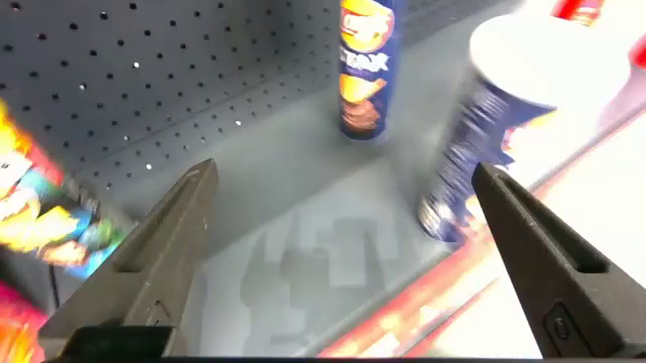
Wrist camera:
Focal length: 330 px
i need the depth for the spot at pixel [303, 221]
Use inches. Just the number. 14.6
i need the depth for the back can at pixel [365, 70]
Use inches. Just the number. 13.4
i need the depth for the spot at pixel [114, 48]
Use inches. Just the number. 12.1
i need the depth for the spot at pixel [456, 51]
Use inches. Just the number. 20.9
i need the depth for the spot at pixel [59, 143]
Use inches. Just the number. 13.2
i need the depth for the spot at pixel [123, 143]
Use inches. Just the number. 14.7
